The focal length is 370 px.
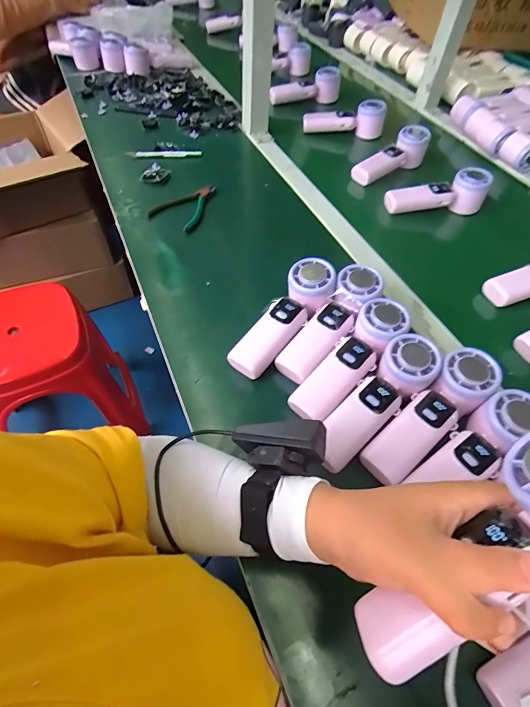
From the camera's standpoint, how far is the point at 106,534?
0.218 meters

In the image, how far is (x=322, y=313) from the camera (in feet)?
1.430

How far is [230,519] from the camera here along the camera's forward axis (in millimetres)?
282

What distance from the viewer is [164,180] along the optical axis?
650mm

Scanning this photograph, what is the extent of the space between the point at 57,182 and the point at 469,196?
0.938 metres

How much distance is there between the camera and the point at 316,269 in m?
0.445

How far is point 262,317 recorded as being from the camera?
43.3cm

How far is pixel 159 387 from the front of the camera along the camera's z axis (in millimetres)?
1279

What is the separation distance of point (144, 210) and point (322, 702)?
630 mm

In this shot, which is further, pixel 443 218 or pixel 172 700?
pixel 443 218

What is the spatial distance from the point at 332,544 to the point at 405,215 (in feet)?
1.898

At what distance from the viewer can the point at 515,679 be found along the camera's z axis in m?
0.256

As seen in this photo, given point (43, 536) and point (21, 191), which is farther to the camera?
point (21, 191)

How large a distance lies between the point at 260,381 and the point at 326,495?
192mm

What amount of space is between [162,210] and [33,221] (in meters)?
0.671

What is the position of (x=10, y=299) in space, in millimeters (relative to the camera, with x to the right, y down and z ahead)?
(-594, -125, 864)

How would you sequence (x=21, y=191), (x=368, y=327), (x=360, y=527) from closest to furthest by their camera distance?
1. (x=360, y=527)
2. (x=368, y=327)
3. (x=21, y=191)

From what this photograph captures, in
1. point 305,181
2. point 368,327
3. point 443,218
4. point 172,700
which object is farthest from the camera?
point 305,181

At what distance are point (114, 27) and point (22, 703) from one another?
4.541 feet

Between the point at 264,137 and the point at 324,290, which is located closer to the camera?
the point at 324,290

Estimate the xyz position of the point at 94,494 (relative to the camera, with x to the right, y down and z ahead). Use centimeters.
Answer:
(-9.7, 8.0, 21.1)

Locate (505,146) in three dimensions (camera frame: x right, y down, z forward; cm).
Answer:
(47.0, -40.5, 72.3)

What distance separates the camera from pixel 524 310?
54.8 cm
